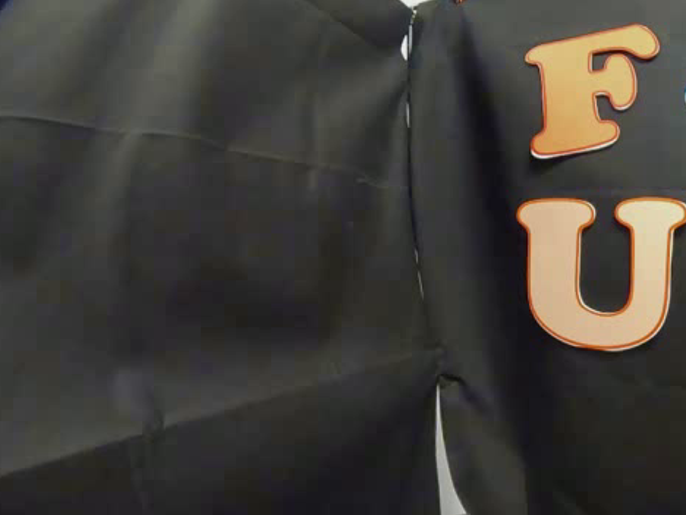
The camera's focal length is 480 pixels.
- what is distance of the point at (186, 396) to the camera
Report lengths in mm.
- 576 mm
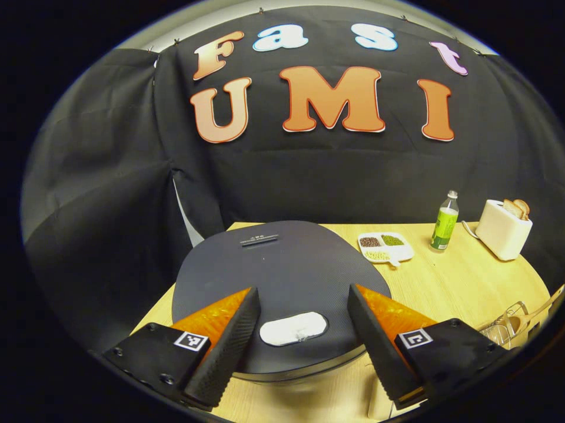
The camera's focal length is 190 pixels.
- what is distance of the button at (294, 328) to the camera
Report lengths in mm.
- 123 mm
